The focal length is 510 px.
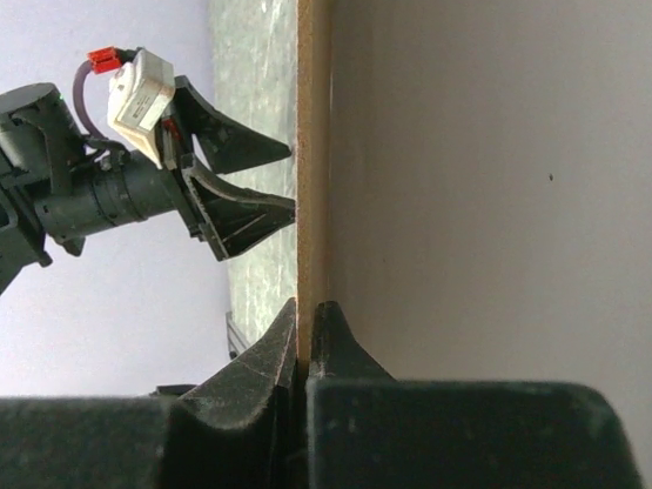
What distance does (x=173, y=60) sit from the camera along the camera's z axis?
83.0 centimetres

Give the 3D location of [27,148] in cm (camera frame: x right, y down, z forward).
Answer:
(-21.8, -7.0, 37.3)

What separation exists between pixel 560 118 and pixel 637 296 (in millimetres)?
72

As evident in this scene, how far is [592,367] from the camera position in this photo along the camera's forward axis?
19.3 cm

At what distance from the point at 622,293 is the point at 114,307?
813 mm

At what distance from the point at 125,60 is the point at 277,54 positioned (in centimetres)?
18.5

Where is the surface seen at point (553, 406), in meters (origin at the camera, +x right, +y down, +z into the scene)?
(0.015, 0.011, 0.033)

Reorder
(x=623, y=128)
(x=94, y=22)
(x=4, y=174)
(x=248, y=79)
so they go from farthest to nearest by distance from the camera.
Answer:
(x=94, y=22), (x=248, y=79), (x=4, y=174), (x=623, y=128)

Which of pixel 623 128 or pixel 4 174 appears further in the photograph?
pixel 4 174

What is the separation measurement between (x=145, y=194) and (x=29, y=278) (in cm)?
52.0

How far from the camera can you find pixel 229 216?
408 millimetres

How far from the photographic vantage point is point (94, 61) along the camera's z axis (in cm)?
38.1

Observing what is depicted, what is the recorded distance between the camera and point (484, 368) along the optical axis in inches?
9.24

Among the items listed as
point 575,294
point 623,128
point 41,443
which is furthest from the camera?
point 575,294

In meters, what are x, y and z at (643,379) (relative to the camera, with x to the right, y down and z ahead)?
(0.113, 0.048, 0.177)

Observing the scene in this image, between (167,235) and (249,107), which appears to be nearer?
(249,107)

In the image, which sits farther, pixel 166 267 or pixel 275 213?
pixel 166 267

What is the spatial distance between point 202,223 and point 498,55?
26.3cm

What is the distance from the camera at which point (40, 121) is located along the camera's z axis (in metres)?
0.37

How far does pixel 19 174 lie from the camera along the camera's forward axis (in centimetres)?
38.4

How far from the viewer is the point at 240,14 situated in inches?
24.58

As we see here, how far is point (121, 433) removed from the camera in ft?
0.10

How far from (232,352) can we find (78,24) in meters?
0.58
